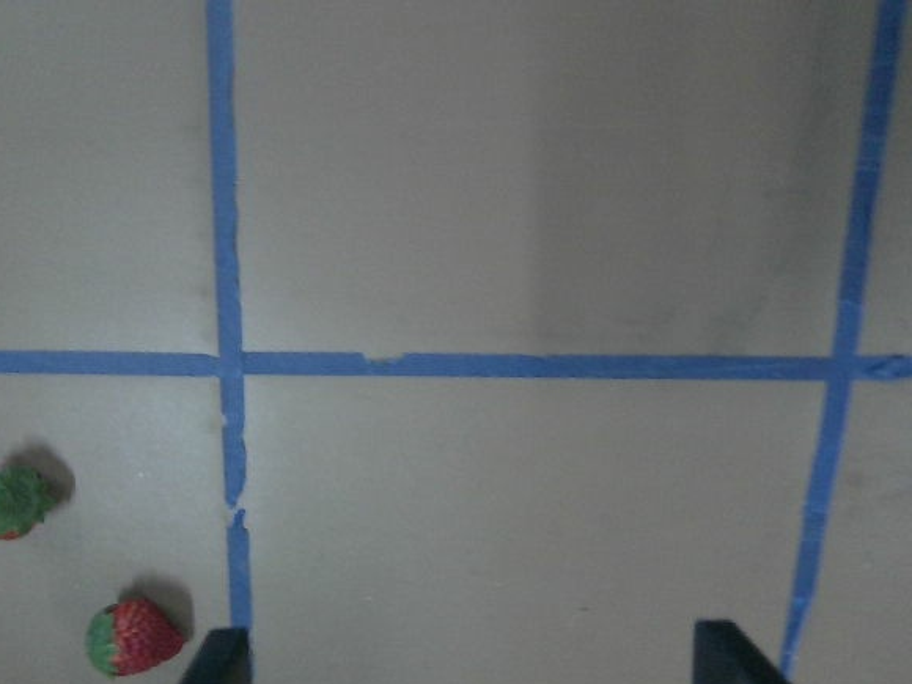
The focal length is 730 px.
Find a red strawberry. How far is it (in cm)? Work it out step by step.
Pixel: (131, 637)
Edge pixels: (115, 605), (146, 668)
Size in the image = sqrt((146 - 115)^2 + (668 - 605)^2) = 70 px
Physical size ≈ 3.0 cm
Distance = focal length * physical size / size in the image = 730 * 3.0 / 70 = 31.3 cm
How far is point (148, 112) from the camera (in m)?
0.276
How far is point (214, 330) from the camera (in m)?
0.294
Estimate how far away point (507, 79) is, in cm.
26.8
